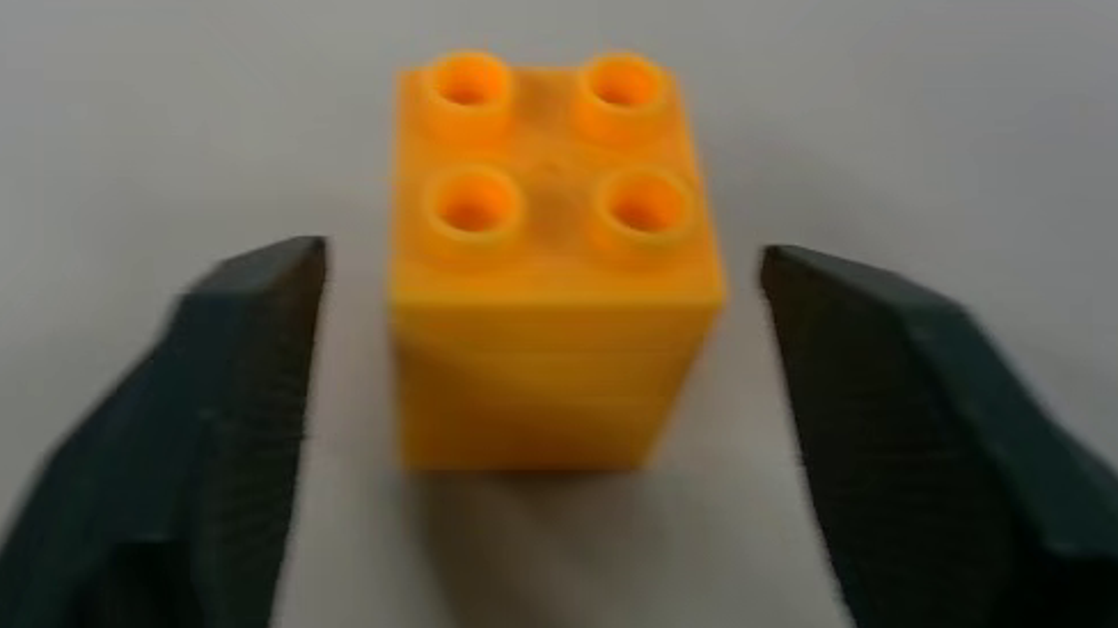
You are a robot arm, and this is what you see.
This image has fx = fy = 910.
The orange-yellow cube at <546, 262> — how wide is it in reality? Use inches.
About 1.3 inches.

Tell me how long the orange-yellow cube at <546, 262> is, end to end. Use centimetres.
Maybe 4.6 centimetres.

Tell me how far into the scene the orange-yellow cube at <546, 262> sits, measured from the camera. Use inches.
It's roughly 3.4 inches from the lens.

